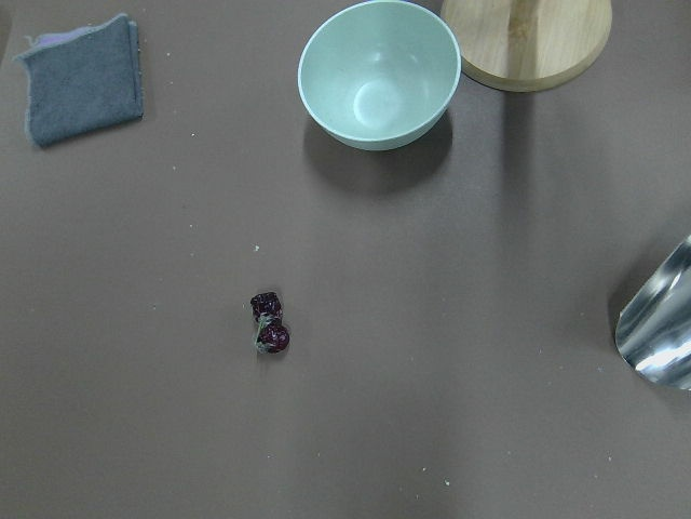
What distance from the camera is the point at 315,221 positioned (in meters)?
0.44

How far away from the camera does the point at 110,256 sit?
18.50 inches

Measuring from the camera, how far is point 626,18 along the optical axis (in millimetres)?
443

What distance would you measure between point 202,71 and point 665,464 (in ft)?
1.72

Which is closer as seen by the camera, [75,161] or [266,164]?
[266,164]

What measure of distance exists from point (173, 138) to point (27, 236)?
6.82 inches

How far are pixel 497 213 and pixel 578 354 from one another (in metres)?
0.13

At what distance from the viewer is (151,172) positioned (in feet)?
1.59

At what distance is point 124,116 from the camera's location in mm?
499

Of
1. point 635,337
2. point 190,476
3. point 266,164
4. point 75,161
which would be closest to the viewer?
point 635,337

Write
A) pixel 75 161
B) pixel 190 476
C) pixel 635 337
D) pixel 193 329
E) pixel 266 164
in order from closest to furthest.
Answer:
pixel 635 337 < pixel 190 476 < pixel 193 329 < pixel 266 164 < pixel 75 161

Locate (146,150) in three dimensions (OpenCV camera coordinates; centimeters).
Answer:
(-19.8, -10.6, 49.4)

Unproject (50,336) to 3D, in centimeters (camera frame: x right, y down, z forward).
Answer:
(-27.3, 7.3, 45.9)

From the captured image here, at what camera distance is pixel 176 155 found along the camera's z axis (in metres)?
0.49

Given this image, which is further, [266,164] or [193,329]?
[266,164]

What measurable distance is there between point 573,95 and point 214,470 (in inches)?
17.20

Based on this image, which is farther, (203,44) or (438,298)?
(203,44)

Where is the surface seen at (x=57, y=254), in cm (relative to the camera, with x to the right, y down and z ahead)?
(-27.8, -0.3, 48.0)

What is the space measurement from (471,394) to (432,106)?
9.46 inches

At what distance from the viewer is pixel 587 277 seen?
0.39 m

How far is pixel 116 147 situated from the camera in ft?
1.64

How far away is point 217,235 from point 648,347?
1.181ft

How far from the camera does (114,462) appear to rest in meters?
0.42
